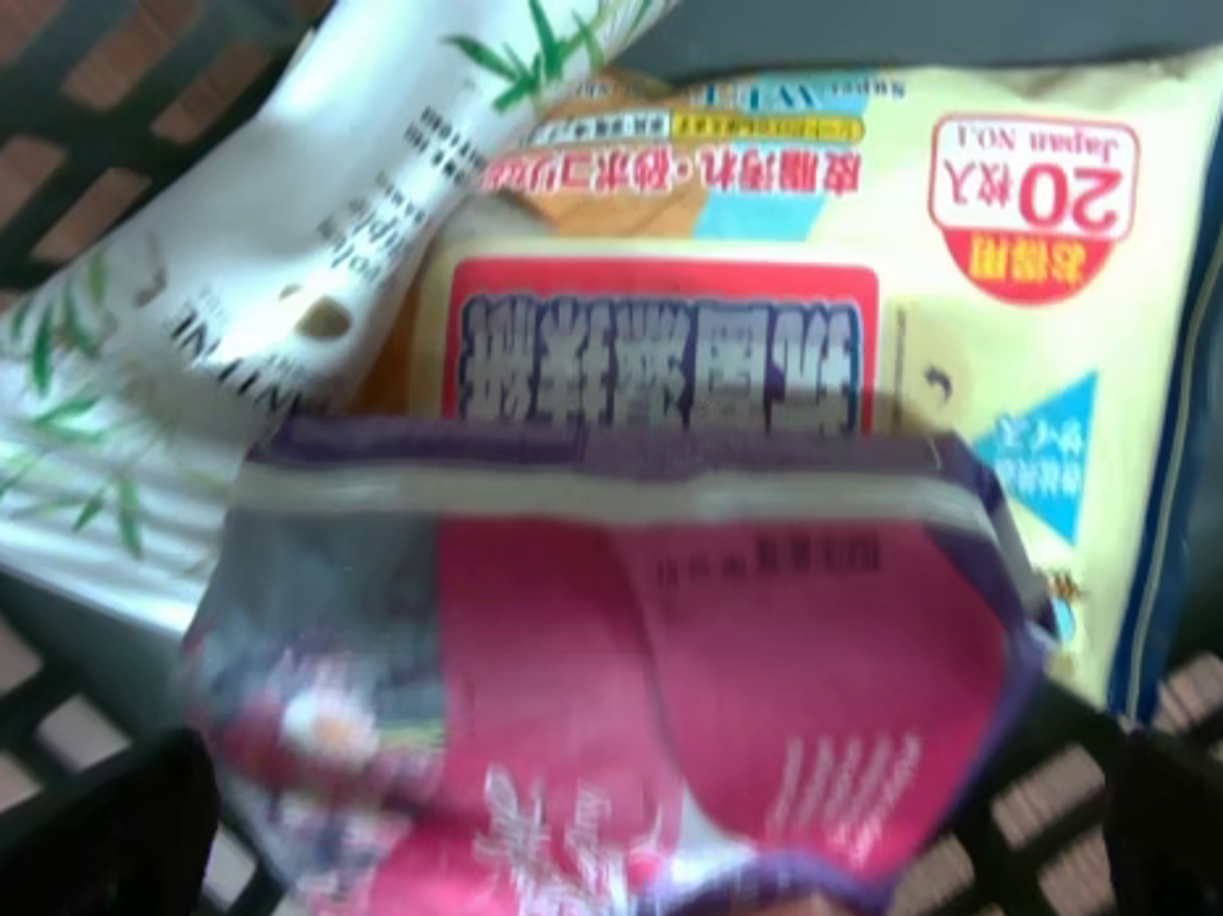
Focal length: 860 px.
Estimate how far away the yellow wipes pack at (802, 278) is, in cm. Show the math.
True span ≈ 13.1 cm
Opposite edges: (545, 217), (1206, 375)
Apparent span = sqrt((1206 - 545)^2 + (375 - 217)^2) = 680 px
Distance = focal length * true span / apparent span = 860 * 13.1 / 680 = 16.6 cm
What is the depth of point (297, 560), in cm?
11.1
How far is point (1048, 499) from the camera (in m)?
0.160
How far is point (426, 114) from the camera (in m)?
0.139
